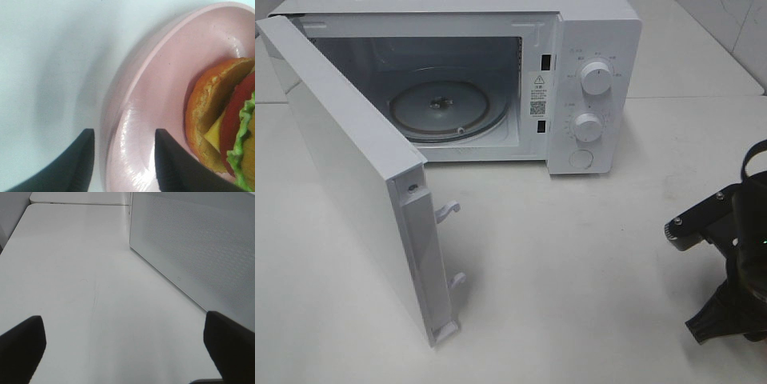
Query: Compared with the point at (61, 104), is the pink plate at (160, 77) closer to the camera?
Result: no
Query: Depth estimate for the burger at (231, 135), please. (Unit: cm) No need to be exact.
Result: about 15cm
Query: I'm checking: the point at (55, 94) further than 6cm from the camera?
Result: yes
